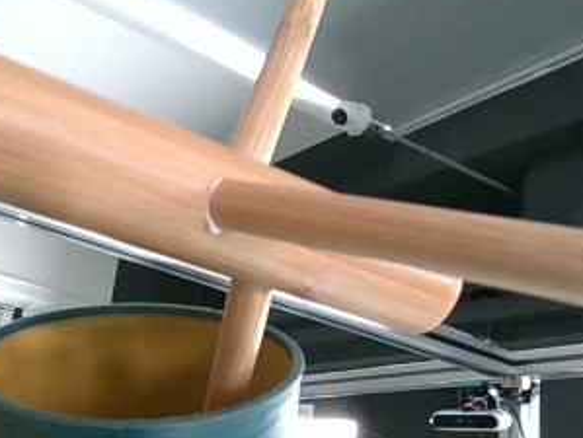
distance camera the spot at (355, 269)
Report lengths in cm. No need to be exact. Format: JSON
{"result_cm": 16}
the depth at the spot at (498, 59) in cm? No need to be exact. Format: JSON
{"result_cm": 343}
Does the spot at (145, 174) lie beyond 10 centimeters of the camera? Format: JSON
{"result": true}
depth of the spot at (318, 242)
Report lengths in cm. No need to be exact. Format: JSON
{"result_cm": 14}
Estimate depth: the spot at (422, 67). Report lengths in cm. No need to be exact. Format: JSON
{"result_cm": 354}
